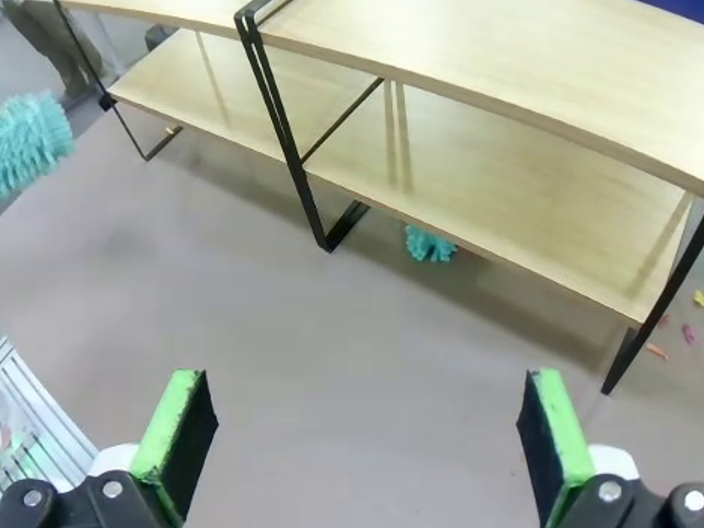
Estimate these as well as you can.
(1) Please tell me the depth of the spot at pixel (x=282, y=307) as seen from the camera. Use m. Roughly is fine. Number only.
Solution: 0.69
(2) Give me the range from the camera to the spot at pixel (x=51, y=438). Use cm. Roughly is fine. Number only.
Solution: 77
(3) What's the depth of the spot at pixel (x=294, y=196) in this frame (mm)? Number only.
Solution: 794
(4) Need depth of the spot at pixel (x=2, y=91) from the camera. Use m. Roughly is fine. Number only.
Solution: 2.53
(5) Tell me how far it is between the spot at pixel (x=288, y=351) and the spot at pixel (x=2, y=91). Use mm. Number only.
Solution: 2891
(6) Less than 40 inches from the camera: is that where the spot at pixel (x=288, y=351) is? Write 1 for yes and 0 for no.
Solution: 1
